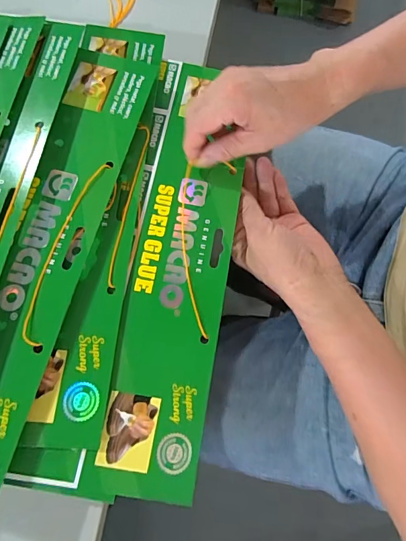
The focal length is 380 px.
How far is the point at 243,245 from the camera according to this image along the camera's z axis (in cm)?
35.8

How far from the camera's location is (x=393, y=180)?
17.16 inches

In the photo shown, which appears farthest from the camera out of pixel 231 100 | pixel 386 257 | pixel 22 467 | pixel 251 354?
pixel 251 354

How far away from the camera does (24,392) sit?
0.977 feet

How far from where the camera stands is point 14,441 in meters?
0.294

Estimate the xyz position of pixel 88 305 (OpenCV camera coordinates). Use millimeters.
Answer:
(-88, 20, 315)

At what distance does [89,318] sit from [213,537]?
846 mm

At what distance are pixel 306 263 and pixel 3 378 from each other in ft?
0.787

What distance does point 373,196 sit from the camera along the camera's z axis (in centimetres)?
44.2

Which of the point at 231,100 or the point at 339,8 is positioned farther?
the point at 339,8

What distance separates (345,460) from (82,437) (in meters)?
0.254

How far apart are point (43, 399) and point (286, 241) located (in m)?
0.217

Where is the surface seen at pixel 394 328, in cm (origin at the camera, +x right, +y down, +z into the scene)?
(17.9, 4.7, 36.9)

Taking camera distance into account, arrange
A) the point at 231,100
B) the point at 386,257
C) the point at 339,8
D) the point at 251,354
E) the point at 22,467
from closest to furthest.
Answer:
the point at 231,100 < the point at 22,467 < the point at 386,257 < the point at 251,354 < the point at 339,8

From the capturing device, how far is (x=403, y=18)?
270 millimetres

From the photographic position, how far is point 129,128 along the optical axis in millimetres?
318

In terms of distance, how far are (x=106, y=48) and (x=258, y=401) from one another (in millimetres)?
398

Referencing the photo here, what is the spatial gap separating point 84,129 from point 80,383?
203 millimetres

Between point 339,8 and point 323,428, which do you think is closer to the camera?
point 323,428

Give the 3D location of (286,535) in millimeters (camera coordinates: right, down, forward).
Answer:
(189, 554, 996)

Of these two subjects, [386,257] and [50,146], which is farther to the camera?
[386,257]

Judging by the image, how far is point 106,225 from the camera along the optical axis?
0.321 meters

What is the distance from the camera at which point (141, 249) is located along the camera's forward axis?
32.8cm
